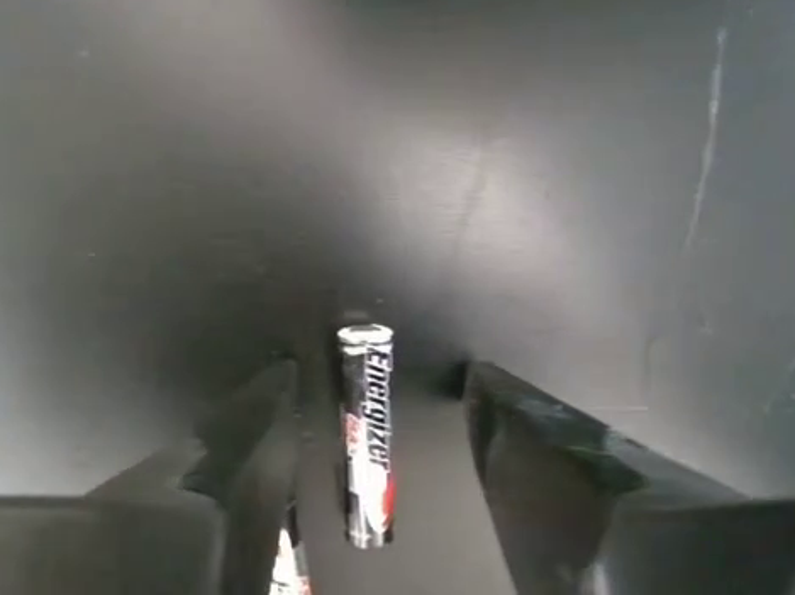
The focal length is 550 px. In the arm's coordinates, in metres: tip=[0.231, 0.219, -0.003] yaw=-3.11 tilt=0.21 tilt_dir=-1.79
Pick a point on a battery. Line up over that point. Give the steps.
Battery: pixel (365, 339)
Spot straight below the gripper: (378, 385)
Gap right in the image ≈ -0.004 m
Gap up in the image ≈ 0.010 m
Image right, in the arm's axes = (cos(yaw), sin(yaw)) = (cos(-3.11), sin(-3.11)) = (-1.000, -0.032)
Image up, in the arm's axes = (-sin(yaw), cos(yaw)) = (0.032, -1.000)
Move = gap right · image right + gap up · image up = -0.004 · (-1.000, -0.032) + 0.010 · (0.032, -1.000) = (0.004, -0.010) m
Goal = tip + move = (0.231, 0.219) + (0.004, -0.010) = (0.235, 0.209) m
Distance to move = √(0.004² + (-0.010)²) = 0.011 m
Lined up before the move (within 0.02 m)? 0.011 < 0.02, so yes
